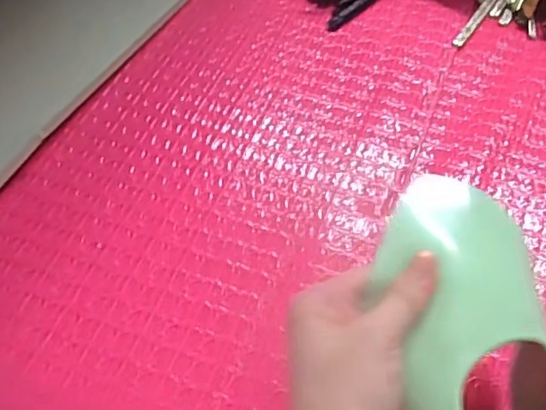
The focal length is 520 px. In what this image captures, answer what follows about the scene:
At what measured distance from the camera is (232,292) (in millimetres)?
352

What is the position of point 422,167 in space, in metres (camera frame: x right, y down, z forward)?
(0.117, -0.029, 0.396)

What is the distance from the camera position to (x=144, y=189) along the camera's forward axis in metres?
0.400

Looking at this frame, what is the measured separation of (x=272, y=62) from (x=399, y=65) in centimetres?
11.2

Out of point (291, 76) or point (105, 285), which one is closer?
point (105, 285)

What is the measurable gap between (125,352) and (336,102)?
249mm

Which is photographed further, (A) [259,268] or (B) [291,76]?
(B) [291,76]

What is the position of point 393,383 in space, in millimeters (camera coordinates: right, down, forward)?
(48, 72, 201)

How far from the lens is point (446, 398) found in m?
0.214

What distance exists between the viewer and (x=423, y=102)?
0.428 metres

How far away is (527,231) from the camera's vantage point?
36.0 cm

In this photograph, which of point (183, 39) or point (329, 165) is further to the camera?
point (183, 39)

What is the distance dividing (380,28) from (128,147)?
0.807 feet

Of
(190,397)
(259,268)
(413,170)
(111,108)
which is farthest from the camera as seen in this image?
(111,108)

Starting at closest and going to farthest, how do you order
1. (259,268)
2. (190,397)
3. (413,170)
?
(190,397)
(259,268)
(413,170)

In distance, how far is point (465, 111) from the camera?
1.378 ft

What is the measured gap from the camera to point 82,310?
0.354m

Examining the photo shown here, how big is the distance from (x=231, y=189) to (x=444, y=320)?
209 millimetres

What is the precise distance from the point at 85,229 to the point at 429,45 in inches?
12.76

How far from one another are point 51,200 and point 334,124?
0.718 feet

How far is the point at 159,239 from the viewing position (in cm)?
37.7

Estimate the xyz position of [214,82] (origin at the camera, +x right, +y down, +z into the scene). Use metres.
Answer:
(-0.048, -0.104, 0.457)

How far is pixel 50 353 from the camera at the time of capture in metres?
0.340
